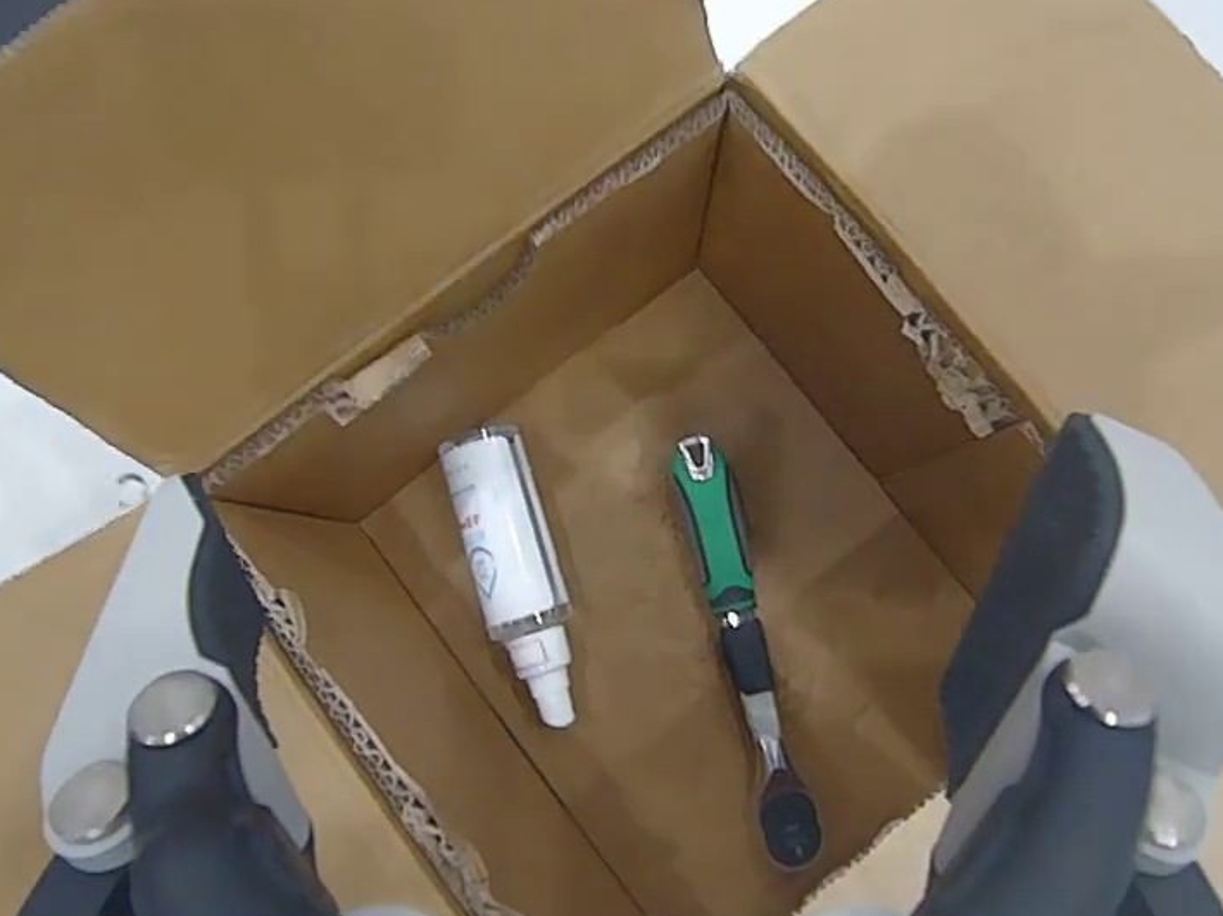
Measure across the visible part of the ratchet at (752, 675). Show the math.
Actual size ≈ 19.4 cm
Endpoints: (692, 434), (801, 868)
Size in the image = √((801 − 692)² + (868 − 434)²) = 447 px
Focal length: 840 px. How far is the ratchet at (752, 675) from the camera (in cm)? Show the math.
Depth = focal length × actual size ÷ size in the image = 840 × 19.4 ÷ 447 = 36.5 cm
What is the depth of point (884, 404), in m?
0.357
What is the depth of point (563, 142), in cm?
26.9
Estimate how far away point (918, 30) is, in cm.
29.2
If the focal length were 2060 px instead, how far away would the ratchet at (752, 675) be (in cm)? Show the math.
Depth = focal length × actual size ÷ size in the image = 2060 × 19.4 ÷ 447 = 89.4 cm
